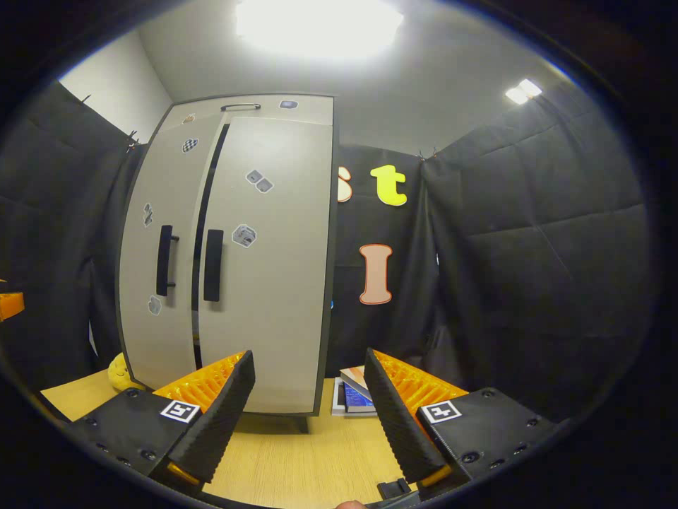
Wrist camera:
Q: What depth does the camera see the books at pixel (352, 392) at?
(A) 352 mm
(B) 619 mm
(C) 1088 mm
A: B
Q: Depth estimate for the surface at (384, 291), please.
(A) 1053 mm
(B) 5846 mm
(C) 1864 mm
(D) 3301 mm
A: A
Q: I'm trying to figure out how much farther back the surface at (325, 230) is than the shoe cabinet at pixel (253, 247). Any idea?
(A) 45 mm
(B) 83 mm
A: B
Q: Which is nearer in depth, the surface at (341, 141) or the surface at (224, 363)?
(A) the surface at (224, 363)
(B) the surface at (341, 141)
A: A
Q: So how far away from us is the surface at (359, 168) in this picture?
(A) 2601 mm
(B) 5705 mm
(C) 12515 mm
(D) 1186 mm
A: D
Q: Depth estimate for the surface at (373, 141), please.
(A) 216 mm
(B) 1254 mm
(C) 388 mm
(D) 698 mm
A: B
